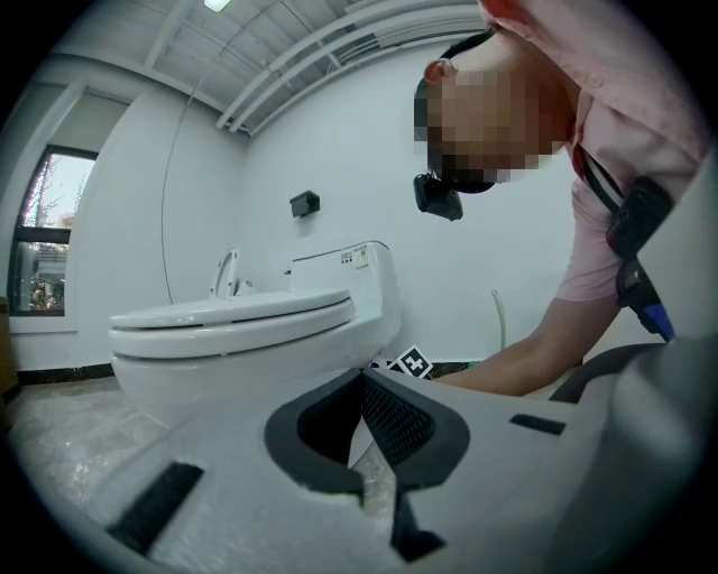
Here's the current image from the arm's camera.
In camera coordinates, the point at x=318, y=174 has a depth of 103.0 centimetres.
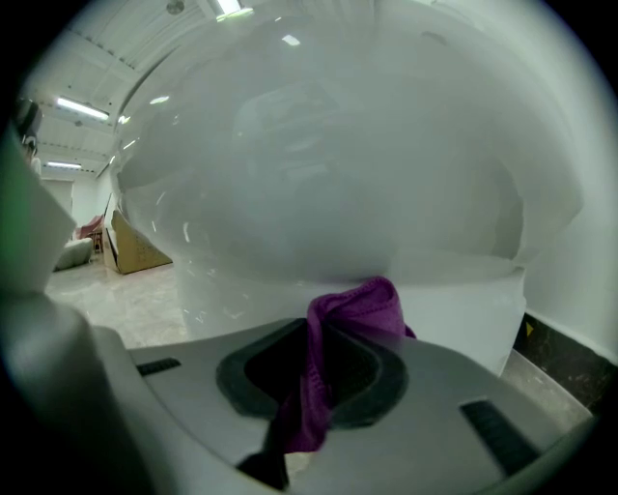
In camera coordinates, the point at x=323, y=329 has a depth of 9.6 centimetres.
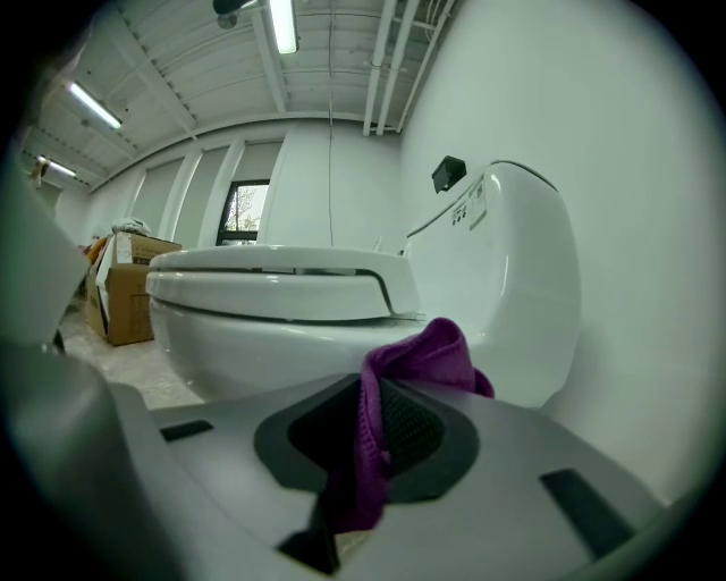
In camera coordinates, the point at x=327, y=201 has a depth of 174.9 centimetres.
